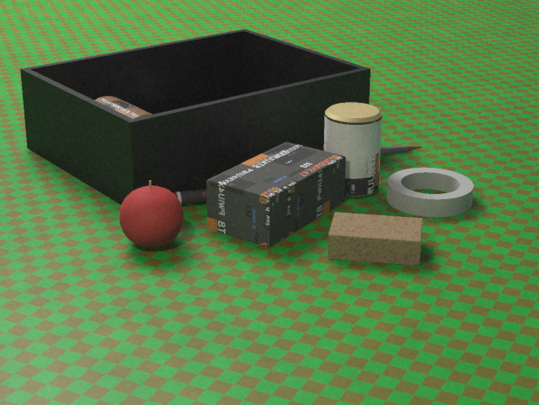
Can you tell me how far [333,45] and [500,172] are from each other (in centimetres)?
72.0

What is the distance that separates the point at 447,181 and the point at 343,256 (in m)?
0.257

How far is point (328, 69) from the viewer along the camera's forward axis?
1.569 m

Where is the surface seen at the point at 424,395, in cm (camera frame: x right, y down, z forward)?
(14.1, 17.4, 95.3)

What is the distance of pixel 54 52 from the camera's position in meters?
2.045

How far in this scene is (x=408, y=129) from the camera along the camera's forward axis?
1.635 metres

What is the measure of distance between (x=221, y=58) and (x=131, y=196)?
0.544 meters

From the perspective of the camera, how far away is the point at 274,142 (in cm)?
144.0

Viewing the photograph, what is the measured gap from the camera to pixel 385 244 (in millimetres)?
1191

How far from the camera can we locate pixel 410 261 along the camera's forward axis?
1195 mm

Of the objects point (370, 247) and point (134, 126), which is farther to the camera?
point (134, 126)

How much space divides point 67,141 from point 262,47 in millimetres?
400

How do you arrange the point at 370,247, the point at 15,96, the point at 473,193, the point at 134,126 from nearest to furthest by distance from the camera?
the point at 370,247 → the point at 134,126 → the point at 473,193 → the point at 15,96

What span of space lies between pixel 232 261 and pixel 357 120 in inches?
10.40

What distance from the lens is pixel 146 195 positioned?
120.8 centimetres

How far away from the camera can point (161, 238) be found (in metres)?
1.209

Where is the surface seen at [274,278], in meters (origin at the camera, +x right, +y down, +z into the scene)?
(0.005, 0.084, 1.164)

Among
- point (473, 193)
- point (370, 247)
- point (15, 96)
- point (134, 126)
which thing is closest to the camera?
point (370, 247)

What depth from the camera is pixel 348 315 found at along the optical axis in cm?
109.0

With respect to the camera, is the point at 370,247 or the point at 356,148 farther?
the point at 356,148

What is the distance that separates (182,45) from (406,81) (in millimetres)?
445

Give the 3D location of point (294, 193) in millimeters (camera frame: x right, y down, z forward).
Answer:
(30, -11, 1255)
